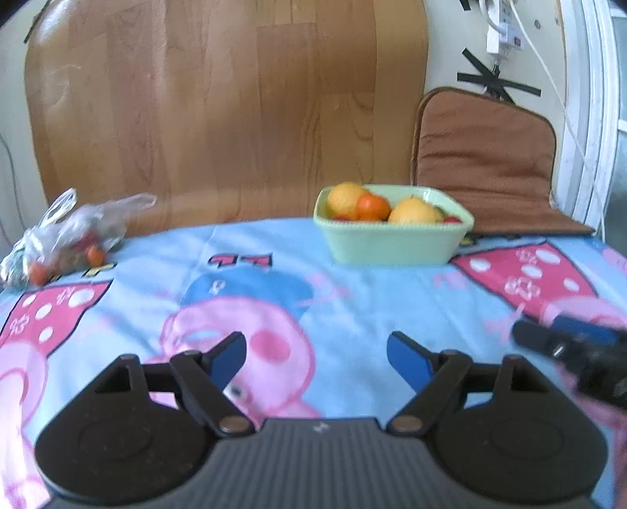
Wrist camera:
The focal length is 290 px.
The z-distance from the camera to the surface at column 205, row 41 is 12.5in.
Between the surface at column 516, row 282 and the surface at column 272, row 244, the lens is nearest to the surface at column 516, row 282.
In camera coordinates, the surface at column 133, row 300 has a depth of 10.3in.
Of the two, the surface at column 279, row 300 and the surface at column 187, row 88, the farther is the surface at column 187, row 88.
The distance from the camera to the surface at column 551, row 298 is 9.3in.
